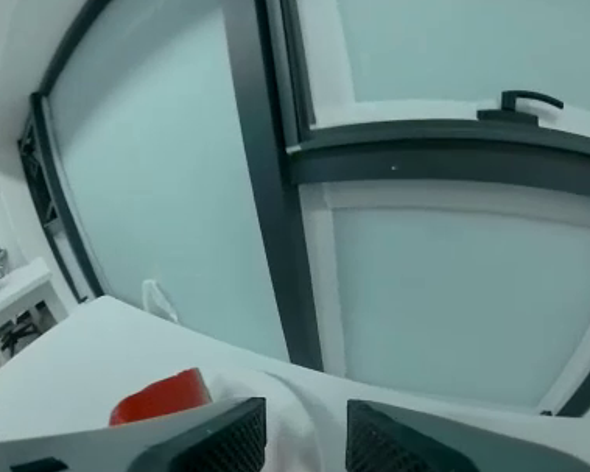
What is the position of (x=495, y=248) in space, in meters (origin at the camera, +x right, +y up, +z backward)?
(0.421, -0.007, -0.405)

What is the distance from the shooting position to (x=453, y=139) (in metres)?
0.35

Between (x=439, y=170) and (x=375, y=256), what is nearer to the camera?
(x=439, y=170)

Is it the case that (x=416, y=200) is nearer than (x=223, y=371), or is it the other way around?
(x=223, y=371)

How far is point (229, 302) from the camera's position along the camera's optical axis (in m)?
0.82

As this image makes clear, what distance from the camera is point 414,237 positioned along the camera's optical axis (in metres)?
0.49

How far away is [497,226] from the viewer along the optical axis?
1.290ft

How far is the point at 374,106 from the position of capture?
0.44 m

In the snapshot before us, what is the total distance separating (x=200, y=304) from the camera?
3.019 ft

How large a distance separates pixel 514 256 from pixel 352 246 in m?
0.37

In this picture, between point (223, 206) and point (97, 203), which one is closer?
point (223, 206)

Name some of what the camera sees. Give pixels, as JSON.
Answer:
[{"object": "slice", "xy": [158, 398]}]

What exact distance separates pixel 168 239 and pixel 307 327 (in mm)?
629

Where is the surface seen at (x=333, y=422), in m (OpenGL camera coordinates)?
(0.023, -0.111, -0.111)

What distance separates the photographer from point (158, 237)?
890 mm

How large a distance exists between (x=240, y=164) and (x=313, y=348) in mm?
558

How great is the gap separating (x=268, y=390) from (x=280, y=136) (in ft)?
1.46

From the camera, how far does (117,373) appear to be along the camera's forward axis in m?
0.17
